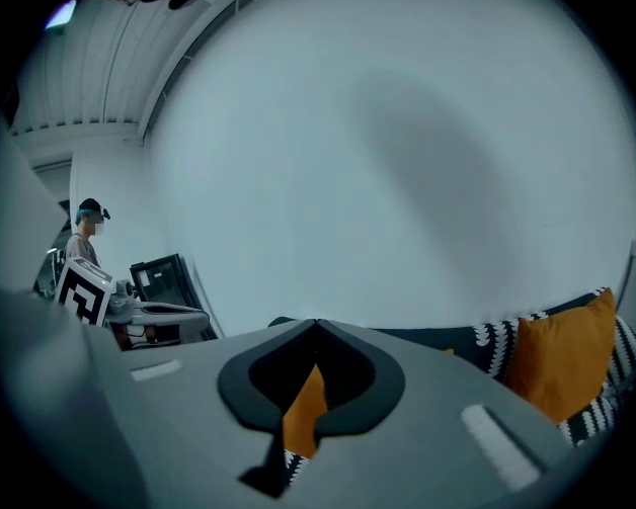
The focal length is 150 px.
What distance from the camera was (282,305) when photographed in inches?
25.04

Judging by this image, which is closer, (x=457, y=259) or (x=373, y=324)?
(x=457, y=259)

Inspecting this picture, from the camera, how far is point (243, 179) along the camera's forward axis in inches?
21.54

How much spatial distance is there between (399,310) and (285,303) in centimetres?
43.9

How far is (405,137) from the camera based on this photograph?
29.5cm

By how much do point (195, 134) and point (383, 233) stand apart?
45.62 inches

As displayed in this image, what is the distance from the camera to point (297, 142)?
418 mm

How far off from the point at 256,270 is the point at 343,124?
2.064 feet

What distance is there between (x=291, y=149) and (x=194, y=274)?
3.864 feet

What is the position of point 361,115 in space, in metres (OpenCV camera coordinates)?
(0.116, -0.378, 0.321)

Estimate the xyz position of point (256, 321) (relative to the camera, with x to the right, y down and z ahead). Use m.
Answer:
(-0.335, 0.366, 0.769)

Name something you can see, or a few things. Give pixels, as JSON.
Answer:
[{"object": "pillow", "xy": [303, 414]}]

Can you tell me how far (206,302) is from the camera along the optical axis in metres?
1.067

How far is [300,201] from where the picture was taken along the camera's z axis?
0.471 m

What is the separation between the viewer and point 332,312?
53.1 cm

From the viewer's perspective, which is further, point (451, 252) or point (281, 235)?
point (281, 235)

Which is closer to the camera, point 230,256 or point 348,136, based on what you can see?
point 348,136

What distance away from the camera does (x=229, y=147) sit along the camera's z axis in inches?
21.24
